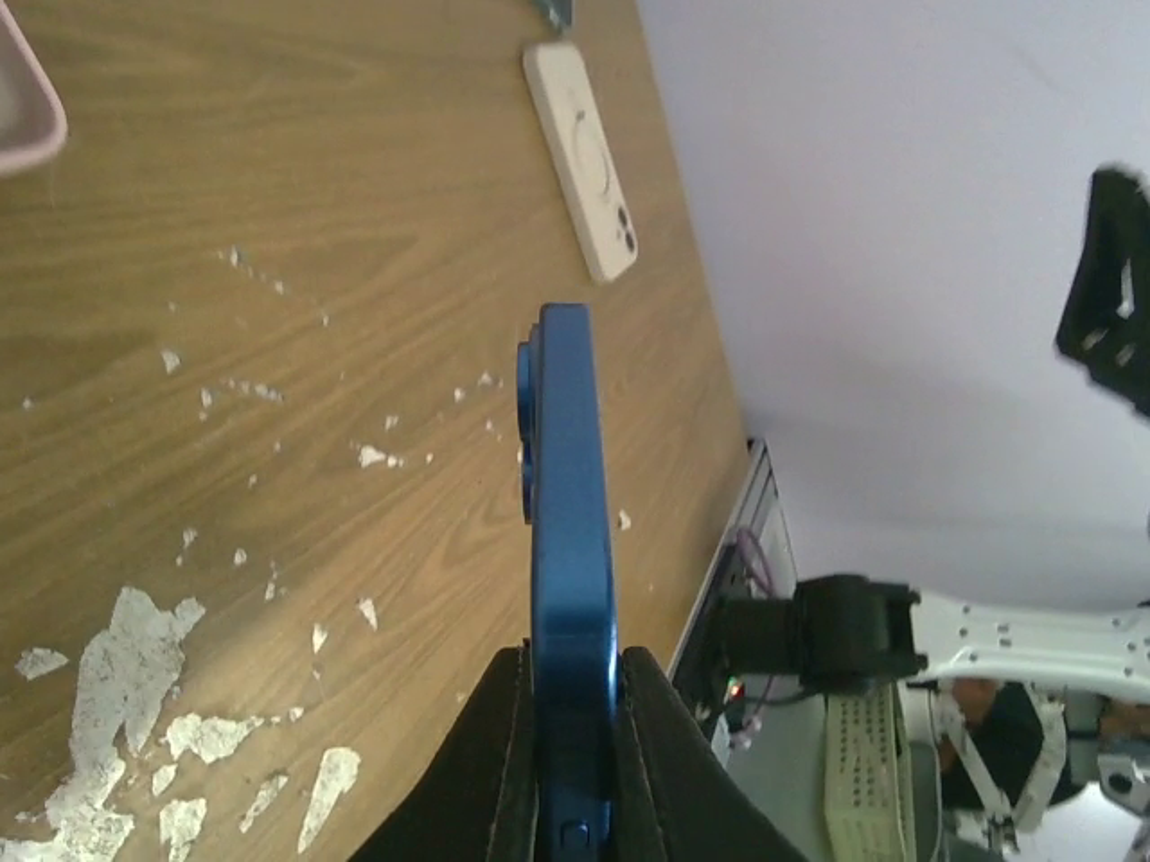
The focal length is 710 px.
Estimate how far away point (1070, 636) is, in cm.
50.1
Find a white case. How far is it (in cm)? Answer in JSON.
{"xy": [557, 72], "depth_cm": 44.4}
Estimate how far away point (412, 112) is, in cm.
32.4
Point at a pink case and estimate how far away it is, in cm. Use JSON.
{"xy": [33, 126], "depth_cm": 17.5}
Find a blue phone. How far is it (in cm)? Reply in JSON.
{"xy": [565, 485], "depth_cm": 8.5}
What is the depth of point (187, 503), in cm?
20.6
